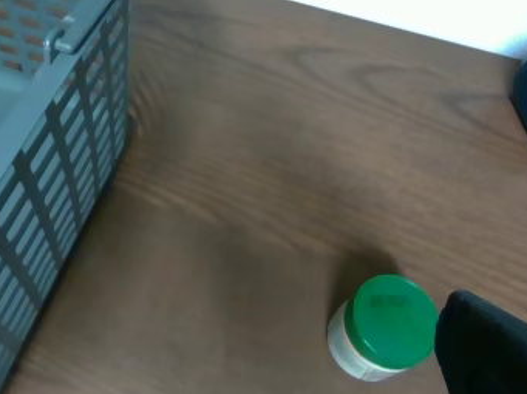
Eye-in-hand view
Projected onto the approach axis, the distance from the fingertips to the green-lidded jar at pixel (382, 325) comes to 20.4 cm.
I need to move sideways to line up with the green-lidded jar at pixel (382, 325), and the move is 13.9 cm to the right.
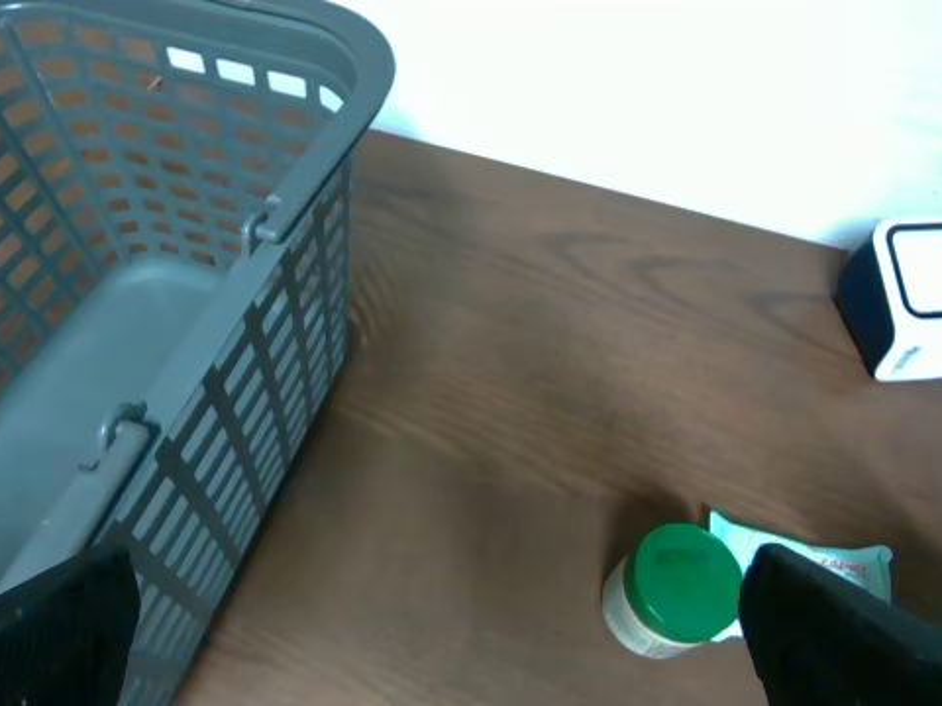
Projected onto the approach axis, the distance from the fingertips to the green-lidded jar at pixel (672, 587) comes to 20.5 cm.
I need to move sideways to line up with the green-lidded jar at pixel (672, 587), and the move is 14.0 cm to the right.
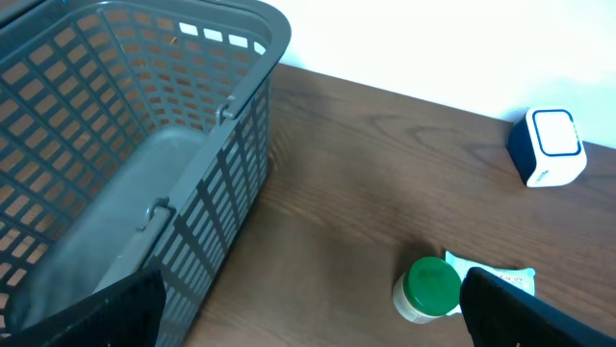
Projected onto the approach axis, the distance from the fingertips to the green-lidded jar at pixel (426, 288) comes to 20.4 cm.
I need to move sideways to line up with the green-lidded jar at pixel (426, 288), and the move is 14.0 cm to the right.
